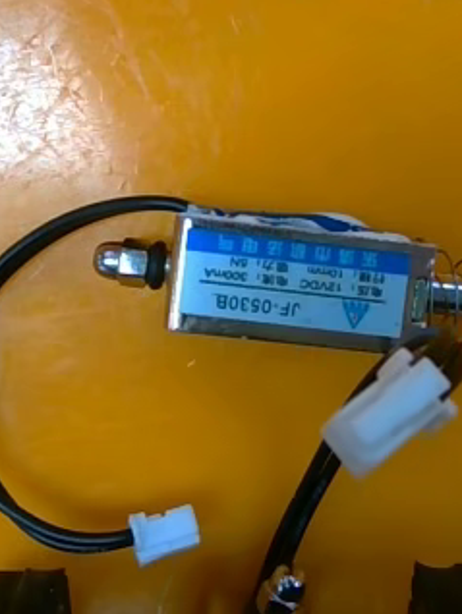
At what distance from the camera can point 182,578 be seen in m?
0.109

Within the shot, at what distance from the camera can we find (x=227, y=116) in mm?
98

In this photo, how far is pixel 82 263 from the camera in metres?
0.100

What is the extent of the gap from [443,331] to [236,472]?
3.4 centimetres

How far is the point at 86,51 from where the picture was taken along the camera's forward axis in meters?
0.096

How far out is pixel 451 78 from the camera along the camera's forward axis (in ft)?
0.323

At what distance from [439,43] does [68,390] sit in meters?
0.068

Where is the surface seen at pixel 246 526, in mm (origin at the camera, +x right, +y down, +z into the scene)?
(2, 30, 108)

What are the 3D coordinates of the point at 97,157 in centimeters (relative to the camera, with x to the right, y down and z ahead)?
(-1.7, -2.0, 9.8)

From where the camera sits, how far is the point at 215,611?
0.105m

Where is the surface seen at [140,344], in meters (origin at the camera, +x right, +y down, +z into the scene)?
(-0.012, 0.005, 0.103)

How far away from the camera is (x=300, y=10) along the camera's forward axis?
9.6 cm

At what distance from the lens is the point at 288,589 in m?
0.099

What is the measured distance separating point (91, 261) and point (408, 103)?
0.047 metres

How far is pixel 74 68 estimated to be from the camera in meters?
0.096

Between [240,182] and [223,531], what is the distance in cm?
4.8

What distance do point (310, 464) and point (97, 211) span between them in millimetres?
45

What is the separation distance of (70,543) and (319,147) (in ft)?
0.199
